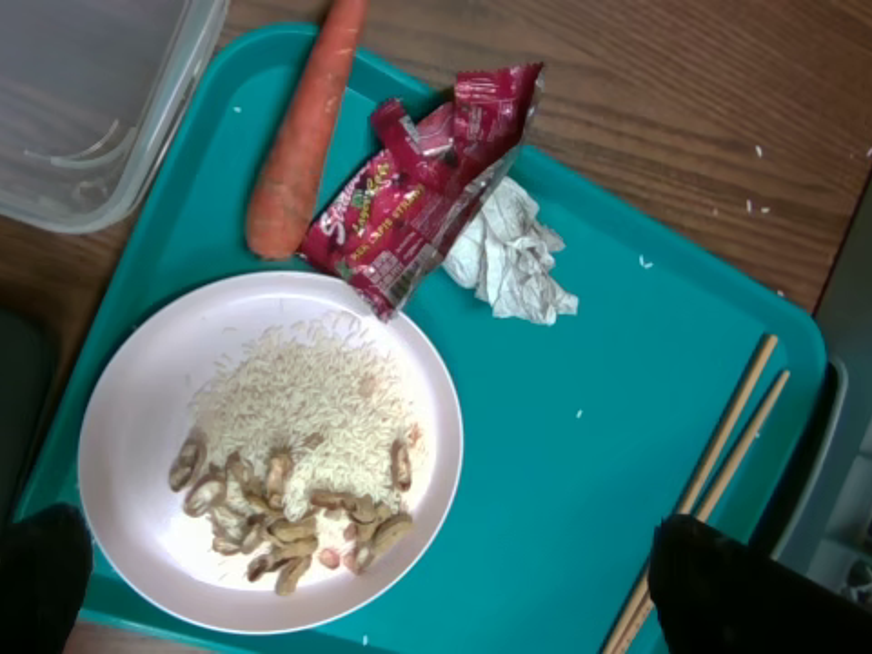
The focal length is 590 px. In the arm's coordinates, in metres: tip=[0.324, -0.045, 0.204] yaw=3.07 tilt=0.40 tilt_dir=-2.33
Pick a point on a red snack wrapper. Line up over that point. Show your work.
Red snack wrapper: pixel (416, 182)
Where the gripper would land: (261, 336)
Offset right in the picture: about 0.073 m
Offset up in the picture: about 0.074 m
Picture right, in the arm's axes = (cos(yaw), sin(yaw)) = (cos(3.07), sin(3.07)) = (-0.997, 0.072)
Picture up, in the arm's axes = (-sin(yaw), cos(yaw)) = (-0.072, -0.997)
Move = offset right * picture right + offset up * picture up = 0.073 * (-0.997, 0.072) + 0.074 * (-0.072, -0.997) = (-0.078, -0.069) m
Goal = tip + move = (0.324, -0.045) + (-0.078, -0.069) = (0.246, -0.114) m
Length of the move = sqrt((-0.078)^2 + (-0.069)^2) = 0.104 m
Lined up before the move (within 0.02 m)? 0.104 >= 0.02, so no
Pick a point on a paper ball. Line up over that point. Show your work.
Paper ball: pixel (516, 264)
Where the gripper would land: (261, 336)
Offset right in the picture: about 0.118 m
Offset up in the picture: about 0.037 m
Picture right, in the arm's axes = (cos(yaw), sin(yaw)) = (cos(3.07), sin(3.07)) = (-0.997, 0.072)
Picture up, in the arm's axes = (-sin(yaw), cos(yaw)) = (-0.072, -0.997)
Move = offset right * picture right + offset up * picture up = 0.118 * (-0.997, 0.072) + 0.037 * (-0.072, -0.997) = (-0.120, -0.028) m
Goal = tip + move = (0.324, -0.045) + (-0.120, -0.028) = (0.204, -0.073) m
Length of the move = sqrt((-0.120)^2 + (-0.028)^2) = 0.123 m
Lined up before the move (within 0.02 m)? 0.123 >= 0.02, so no
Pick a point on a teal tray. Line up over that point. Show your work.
Teal tray: pixel (589, 456)
Where the gripper would land: (261, 336)
Offset right in the picture: about 0.194 m
Offset up in the picture: about -0.081 m
Picture right, in the arm's axes = (cos(yaw), sin(yaw)) = (cos(3.07), sin(3.07)) = (-0.997, 0.072)
Picture up, in the arm's axes = (-sin(yaw), cos(yaw)) = (-0.072, -0.997)
Move = offset right * picture right + offset up * picture up = 0.194 * (-0.997, 0.072) + (-0.081) * (-0.072, -0.997) = (-0.188, 0.095) m
Goal = tip + move = (0.324, -0.045) + (-0.188, 0.095) = (0.136, 0.050) m
Length of the move = sqrt((-0.188)^2 + 0.095^2) = 0.211 m
Lined up before the move (within 0.02 m)? 0.211 >= 0.02, so no
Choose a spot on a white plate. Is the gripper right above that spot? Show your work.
White plate: pixel (137, 475)
Where the gripper would land: (261, 336)
Offset right in the picture: about -0.061 m
Offset up in the picture: about -0.067 m
Picture right, in the arm's axes = (cos(yaw), sin(yaw)) = (cos(3.07), sin(3.07)) = (-0.997, 0.072)
Picture up, in the arm's axes = (-sin(yaw), cos(yaw)) = (-0.072, -0.997)
Move = offset right * picture right + offset up * picture up = -0.061 * (-0.997, 0.072) + (-0.067) * (-0.072, -0.997) = (0.066, 0.062) m
Goal = tip + move = (0.324, -0.045) + (0.066, 0.062) = (0.390, 0.017) m
Length of the move = sqrt(0.066^2 + 0.062^2) = 0.091 m
Lined up (within 0.02 m)? 0.091 >= 0.02, so no
